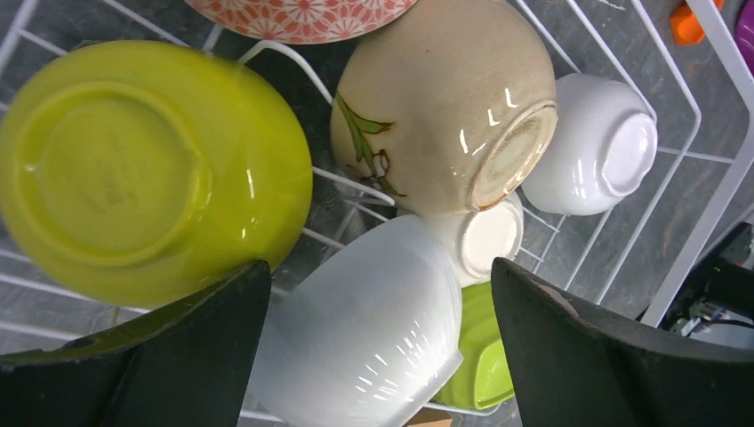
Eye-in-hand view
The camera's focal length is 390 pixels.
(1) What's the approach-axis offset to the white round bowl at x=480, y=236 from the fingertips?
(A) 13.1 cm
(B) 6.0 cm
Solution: (B) 6.0 cm
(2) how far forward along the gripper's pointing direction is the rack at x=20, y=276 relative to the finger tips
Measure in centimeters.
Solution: 2.0 cm
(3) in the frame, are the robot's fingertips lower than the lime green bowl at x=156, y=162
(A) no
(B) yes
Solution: (B) yes
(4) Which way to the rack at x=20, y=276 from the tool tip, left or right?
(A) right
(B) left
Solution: (B) left
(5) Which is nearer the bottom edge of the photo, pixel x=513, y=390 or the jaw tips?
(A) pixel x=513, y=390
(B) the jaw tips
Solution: (A) pixel x=513, y=390
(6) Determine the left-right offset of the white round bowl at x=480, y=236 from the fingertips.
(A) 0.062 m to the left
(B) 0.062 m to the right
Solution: (B) 0.062 m to the right
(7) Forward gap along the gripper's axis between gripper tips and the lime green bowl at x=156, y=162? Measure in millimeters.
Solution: 8 mm
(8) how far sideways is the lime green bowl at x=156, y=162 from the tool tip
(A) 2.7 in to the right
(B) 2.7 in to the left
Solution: (B) 2.7 in to the left
